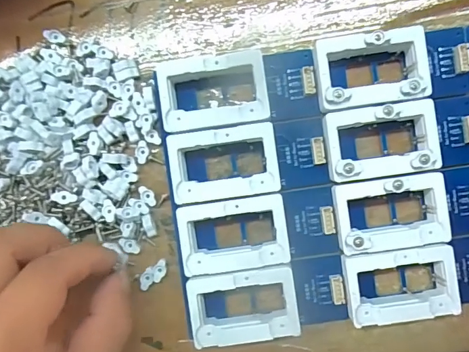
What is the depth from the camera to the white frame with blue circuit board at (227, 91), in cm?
23.9
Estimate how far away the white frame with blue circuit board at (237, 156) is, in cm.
23.8
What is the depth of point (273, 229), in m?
0.23
